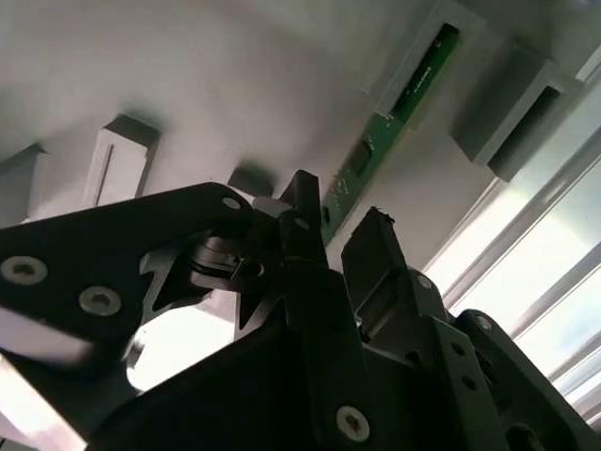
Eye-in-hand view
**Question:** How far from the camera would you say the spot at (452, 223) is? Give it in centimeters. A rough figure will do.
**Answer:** 17 centimeters

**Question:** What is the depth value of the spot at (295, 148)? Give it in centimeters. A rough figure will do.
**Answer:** 16 centimeters

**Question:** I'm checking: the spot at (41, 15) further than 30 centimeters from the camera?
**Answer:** nope

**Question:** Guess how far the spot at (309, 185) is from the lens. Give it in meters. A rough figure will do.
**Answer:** 0.15 meters

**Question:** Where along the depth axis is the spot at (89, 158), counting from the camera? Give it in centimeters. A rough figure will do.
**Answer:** 17 centimeters

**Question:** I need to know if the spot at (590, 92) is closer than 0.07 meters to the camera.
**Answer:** nope

